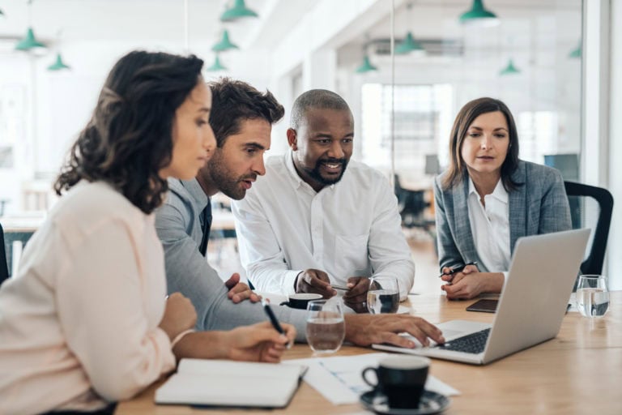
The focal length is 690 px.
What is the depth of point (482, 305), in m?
1.948
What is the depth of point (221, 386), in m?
1.175
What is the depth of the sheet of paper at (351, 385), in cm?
125.1
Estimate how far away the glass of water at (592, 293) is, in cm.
184.5
